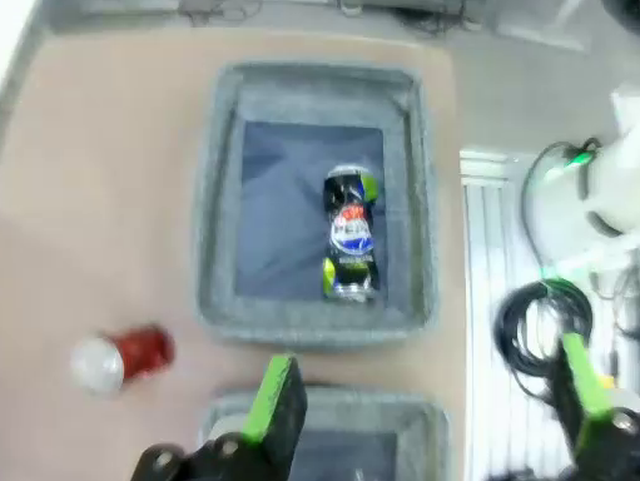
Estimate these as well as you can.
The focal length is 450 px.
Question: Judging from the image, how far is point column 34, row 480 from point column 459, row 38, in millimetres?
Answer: 1721 mm

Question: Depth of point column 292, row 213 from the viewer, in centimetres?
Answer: 48.2 cm

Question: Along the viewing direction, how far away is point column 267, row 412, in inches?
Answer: 4.2 in

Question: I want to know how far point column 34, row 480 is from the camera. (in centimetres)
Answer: 39.5 cm

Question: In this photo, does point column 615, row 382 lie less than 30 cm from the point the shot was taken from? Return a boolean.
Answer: false

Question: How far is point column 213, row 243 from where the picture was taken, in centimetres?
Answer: 45.5 cm

